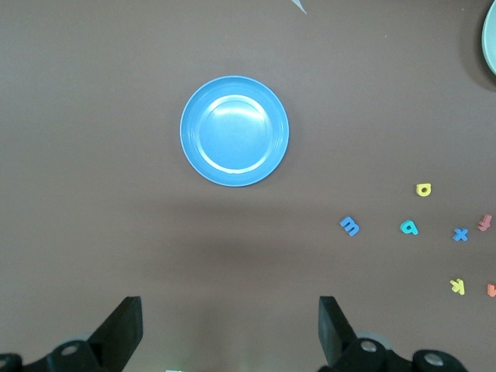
[request] What is the depth gap between the gripper fingertips and the blue plate located at (x=235, y=125), along the approach direction only in centimeters? Tell me briefly.
[reply] Around 40.7 centimetres forward.
[request] For pointing straight at the blue plate located at (x=235, y=125), is the needed shift up or down in the camera frame? Answer in a sentence.
[reply] Move the hand up.
